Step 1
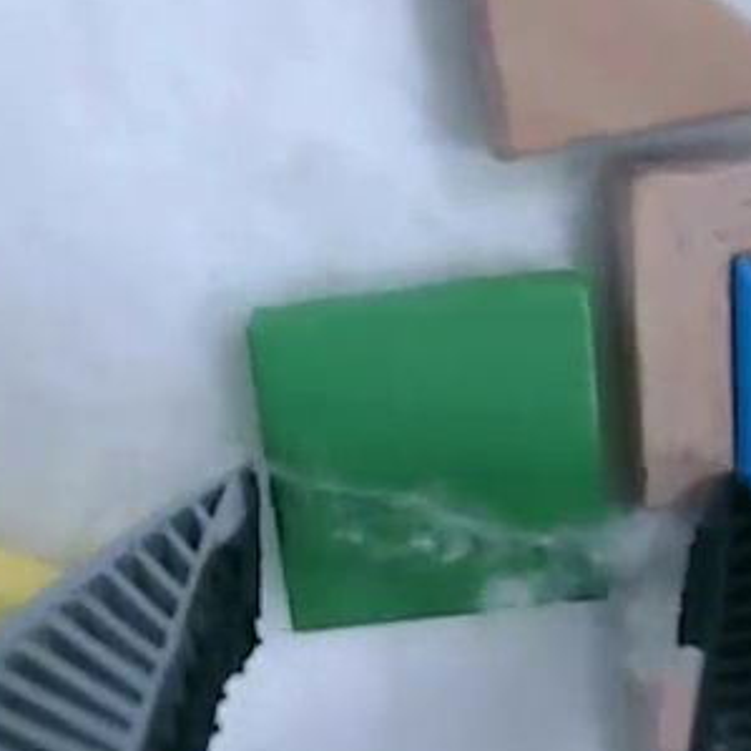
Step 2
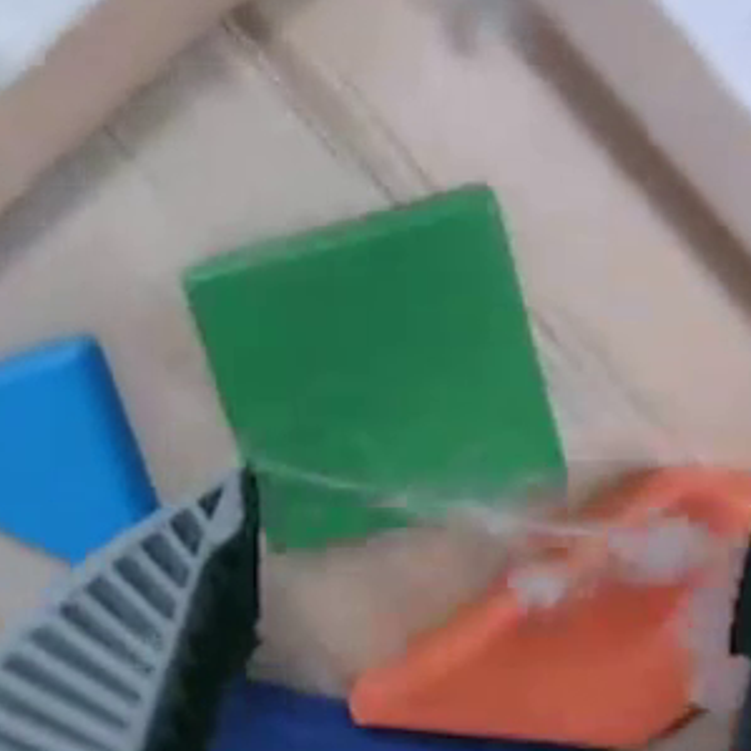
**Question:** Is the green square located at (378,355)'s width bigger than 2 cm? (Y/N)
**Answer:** Y

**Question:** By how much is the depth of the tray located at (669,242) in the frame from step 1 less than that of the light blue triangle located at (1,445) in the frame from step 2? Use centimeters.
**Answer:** 2.0 cm

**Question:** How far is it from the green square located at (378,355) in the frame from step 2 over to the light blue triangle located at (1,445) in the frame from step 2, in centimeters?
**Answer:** 4.7 cm

